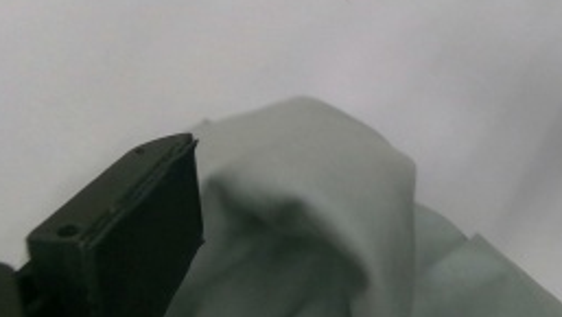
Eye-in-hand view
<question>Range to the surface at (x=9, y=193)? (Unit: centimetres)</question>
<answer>Approximately 25.6 centimetres.</answer>
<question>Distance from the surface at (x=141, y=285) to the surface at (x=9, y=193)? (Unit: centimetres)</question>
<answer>About 21.0 centimetres apart.</answer>
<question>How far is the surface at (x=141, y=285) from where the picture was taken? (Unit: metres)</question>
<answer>Looks like 0.078 metres.</answer>
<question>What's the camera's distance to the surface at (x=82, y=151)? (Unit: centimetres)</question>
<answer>That's 26.3 centimetres.</answer>
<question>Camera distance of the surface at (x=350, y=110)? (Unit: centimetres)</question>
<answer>It's roughly 27.0 centimetres from the lens.</answer>
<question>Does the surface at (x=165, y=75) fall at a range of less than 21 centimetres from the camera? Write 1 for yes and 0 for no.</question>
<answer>0</answer>
